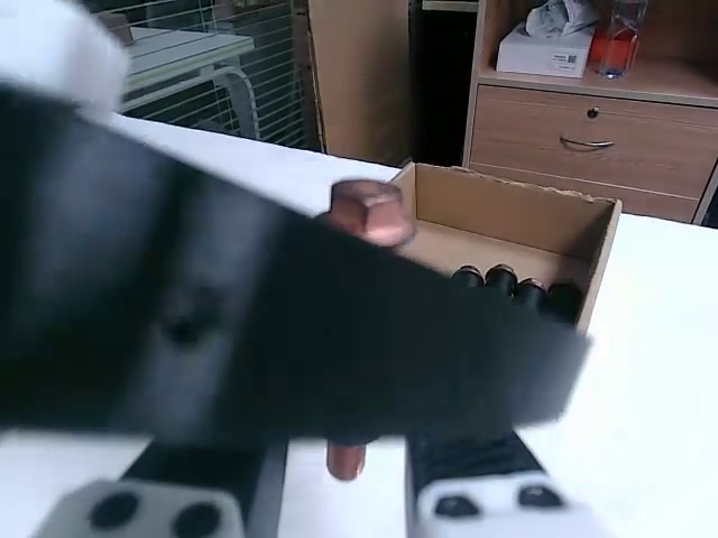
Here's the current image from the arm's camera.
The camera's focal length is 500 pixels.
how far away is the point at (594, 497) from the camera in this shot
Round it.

0.23 meters

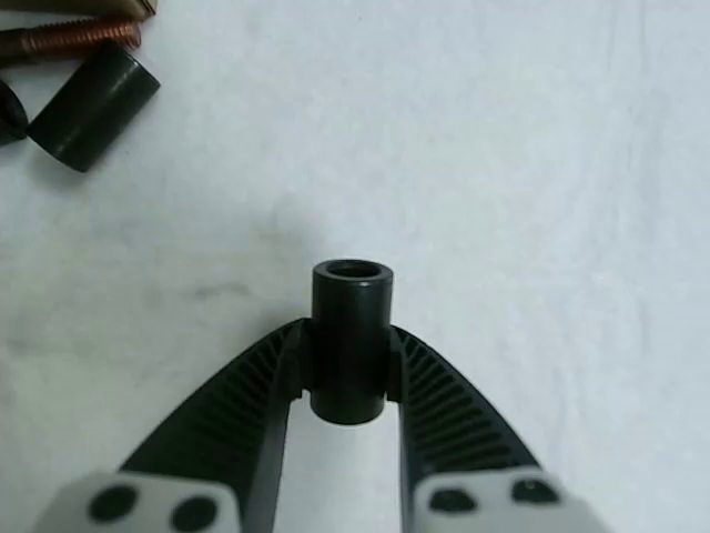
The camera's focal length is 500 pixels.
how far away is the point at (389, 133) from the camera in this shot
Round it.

0.15 meters

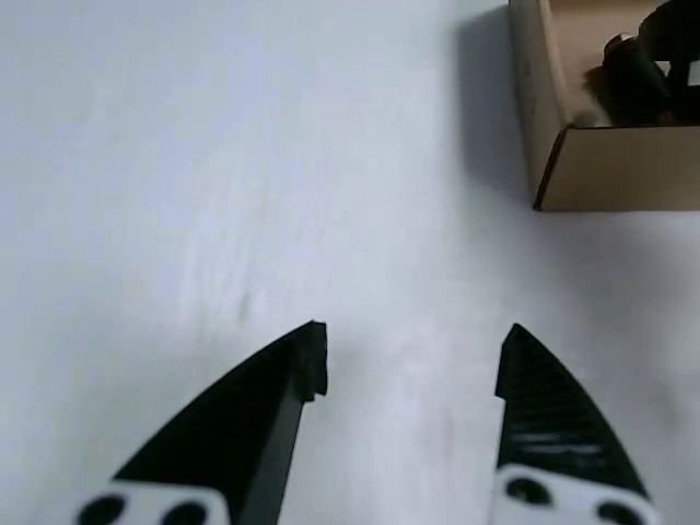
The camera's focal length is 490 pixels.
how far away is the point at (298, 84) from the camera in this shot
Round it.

0.30 meters

